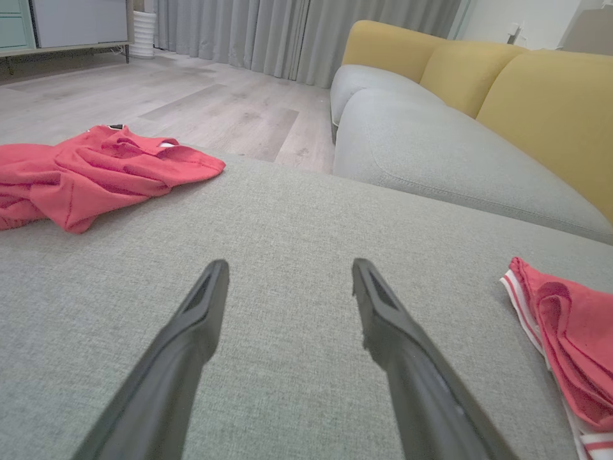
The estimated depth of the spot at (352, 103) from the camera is 52.8 inches.
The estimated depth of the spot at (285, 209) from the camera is 12.1 inches.
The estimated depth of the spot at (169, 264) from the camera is 8.4 inches.
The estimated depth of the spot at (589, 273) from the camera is 13.0 inches.
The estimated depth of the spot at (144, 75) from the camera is 88.0 inches.
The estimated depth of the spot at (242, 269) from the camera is 8.8 inches.
